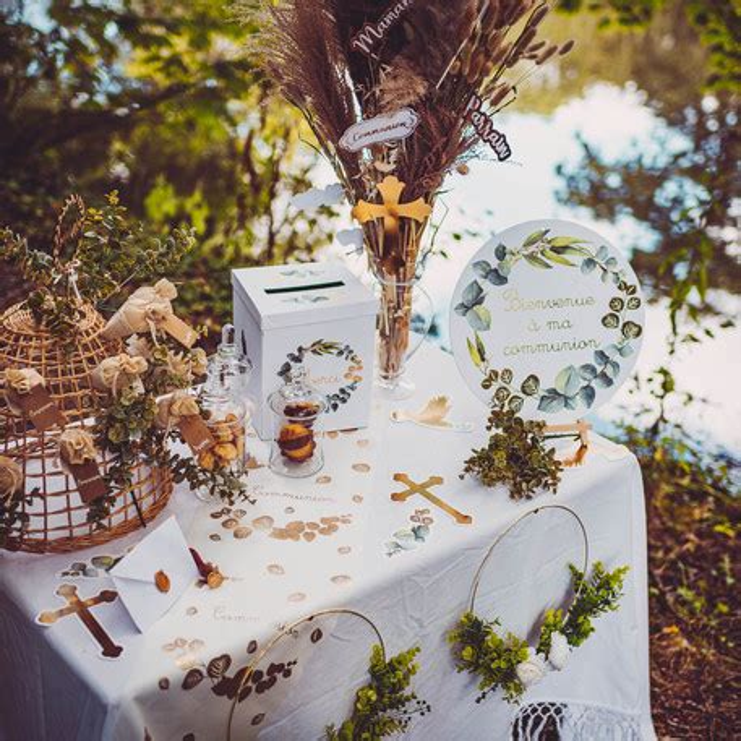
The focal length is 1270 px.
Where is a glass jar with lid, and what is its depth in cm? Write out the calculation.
Pixel: (222, 427)
Endpoints: (209, 498), (214, 365)
Apparent size = √((214 - 209)² + (498 - 365)²) = 133 px
True size ≈ 19.2 cm
Depth = focal length × true size / apparent size = 1270 × 19.2 / 133 = 183.3 cm
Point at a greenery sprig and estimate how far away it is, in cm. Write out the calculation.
Pixel: (550, 646)
Endpoints: (458, 670), (628, 569)
Apparent size = √((628 - 458)² + (670 - 569)²) = 198 px
True size ≈ 29.0 cm
Depth = focal length × true size / apparent size = 1270 × 29.0 / 198 = 186.0 cm
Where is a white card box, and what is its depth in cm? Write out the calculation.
Pixel: (308, 336)
Endpoints: (266, 268), (360, 427)
Apparent size = √((360 - 266)² + (427 - 268)²) = 185 px
True size ≈ 28.3 cm
Depth = focal length × true size / apparent size = 1270 × 28.3 / 185 = 194.3 cm
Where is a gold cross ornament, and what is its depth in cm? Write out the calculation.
Pixel: (391, 206)
Endpoints: (352, 209), (430, 206)
Apparent size = √((430 - 352)² + (209 - 206)²) = 78 px
True size ≈ 12.2 cm
Depth = focal length × true size / apparent size = 1270 × 12.2 / 78 = 198.6 cm
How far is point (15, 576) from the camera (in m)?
1.674
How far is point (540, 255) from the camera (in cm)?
200.7
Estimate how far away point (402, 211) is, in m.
1.988
